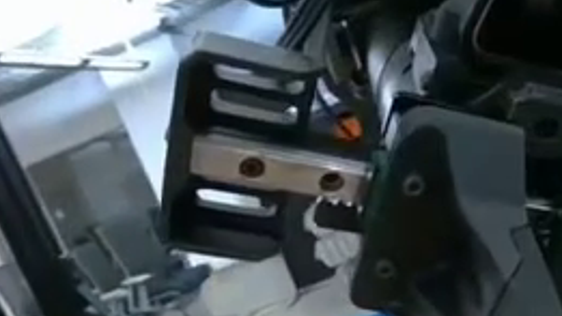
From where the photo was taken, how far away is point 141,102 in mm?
5402

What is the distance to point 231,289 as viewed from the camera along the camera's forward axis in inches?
205.31

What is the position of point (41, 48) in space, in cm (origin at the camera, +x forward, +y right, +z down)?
(517.1, -158.8, -71.8)

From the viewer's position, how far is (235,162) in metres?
0.181

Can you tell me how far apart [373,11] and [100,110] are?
5.206 metres

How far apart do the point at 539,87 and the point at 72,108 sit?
531.0cm

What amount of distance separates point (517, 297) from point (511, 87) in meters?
0.073

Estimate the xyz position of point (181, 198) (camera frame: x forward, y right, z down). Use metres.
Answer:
(0.192, -0.025, 0.011)

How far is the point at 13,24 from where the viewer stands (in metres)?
4.917

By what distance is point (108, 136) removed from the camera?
5.284 meters

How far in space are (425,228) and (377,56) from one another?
0.103m

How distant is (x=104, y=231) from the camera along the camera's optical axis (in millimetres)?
5165

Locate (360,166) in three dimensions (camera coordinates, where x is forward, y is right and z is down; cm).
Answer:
(18.3, 2.1, 0.2)

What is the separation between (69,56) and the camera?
17.057 feet

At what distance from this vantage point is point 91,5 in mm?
5043

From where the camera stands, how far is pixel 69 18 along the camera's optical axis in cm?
512.3
